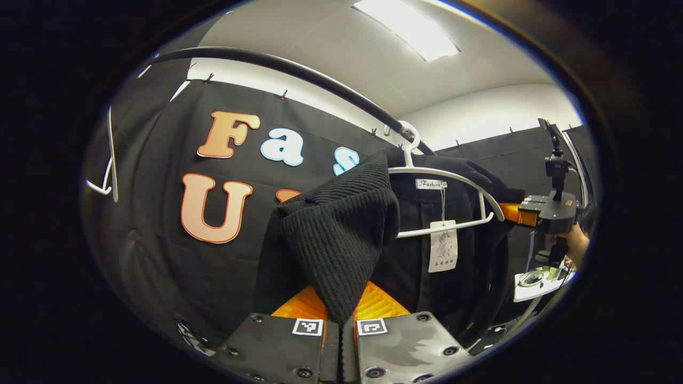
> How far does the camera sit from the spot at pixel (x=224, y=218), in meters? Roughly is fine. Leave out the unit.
0.54
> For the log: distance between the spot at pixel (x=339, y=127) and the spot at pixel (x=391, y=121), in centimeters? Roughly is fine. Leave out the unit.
96
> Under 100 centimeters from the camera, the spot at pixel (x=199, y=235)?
Yes
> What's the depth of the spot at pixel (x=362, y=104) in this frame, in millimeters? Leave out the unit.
158
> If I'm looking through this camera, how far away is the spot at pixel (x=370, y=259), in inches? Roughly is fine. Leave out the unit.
4
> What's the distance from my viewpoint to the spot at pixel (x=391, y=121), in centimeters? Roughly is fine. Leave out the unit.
19
